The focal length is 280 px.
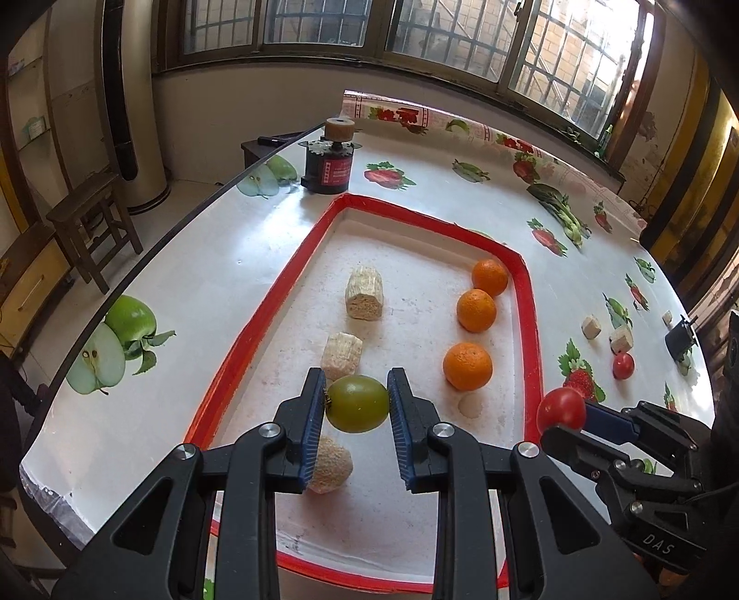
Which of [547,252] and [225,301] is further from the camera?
[547,252]

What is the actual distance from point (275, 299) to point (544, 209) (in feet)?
1.722

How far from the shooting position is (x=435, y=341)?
0.707 feet

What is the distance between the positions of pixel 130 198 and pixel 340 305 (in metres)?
1.934

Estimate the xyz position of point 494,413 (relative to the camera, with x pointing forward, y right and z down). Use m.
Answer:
(0.183, 0.105, 0.083)

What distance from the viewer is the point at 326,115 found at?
1181 mm

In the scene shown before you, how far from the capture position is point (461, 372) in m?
0.174

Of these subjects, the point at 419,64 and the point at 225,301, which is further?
the point at 419,64

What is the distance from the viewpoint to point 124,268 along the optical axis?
1131 mm

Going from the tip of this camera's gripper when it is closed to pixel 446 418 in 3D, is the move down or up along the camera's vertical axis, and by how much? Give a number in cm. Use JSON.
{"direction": "down", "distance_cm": 4.5}

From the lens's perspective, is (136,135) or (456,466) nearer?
(456,466)

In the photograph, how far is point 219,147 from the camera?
1425mm

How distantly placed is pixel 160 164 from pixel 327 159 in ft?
5.977

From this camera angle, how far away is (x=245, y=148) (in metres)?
1.023

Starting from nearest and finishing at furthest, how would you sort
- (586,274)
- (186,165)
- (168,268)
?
1. (168,268)
2. (586,274)
3. (186,165)

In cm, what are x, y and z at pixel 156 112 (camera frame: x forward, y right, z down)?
(122.1, -132.4, -127.0)

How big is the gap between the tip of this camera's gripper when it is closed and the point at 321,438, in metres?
0.038

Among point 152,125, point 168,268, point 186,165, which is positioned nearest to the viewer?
point 168,268

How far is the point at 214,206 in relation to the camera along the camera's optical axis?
0.833ft

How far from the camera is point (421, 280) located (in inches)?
10.02

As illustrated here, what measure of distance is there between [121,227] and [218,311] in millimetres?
1504

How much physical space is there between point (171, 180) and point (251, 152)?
120.7 centimetres

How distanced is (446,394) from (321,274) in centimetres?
14.1

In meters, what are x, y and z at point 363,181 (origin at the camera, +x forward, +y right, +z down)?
(0.367, 0.011, -0.168)

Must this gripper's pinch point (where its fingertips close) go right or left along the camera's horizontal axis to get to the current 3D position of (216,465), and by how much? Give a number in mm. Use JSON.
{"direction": "left", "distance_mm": 41}

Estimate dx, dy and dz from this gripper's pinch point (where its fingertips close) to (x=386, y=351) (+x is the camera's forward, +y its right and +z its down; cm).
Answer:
(7.4, 2.3, 0.0)

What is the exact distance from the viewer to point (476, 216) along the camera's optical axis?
1.167 feet
